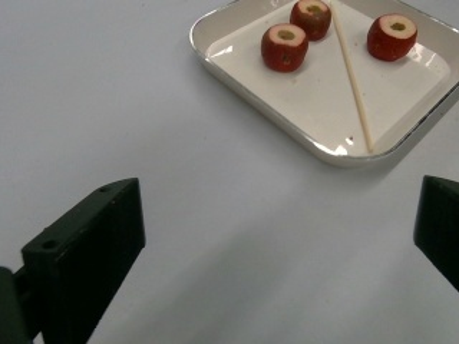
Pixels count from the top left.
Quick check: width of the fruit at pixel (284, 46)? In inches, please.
approx. 1.1 in

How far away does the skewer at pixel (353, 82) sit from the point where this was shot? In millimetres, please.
approx. 202 mm

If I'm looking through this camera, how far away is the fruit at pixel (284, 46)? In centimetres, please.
approx. 19.0 cm

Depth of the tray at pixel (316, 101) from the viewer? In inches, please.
approx. 7.6 in

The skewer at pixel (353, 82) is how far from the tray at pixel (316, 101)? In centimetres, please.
approx. 3.1 cm

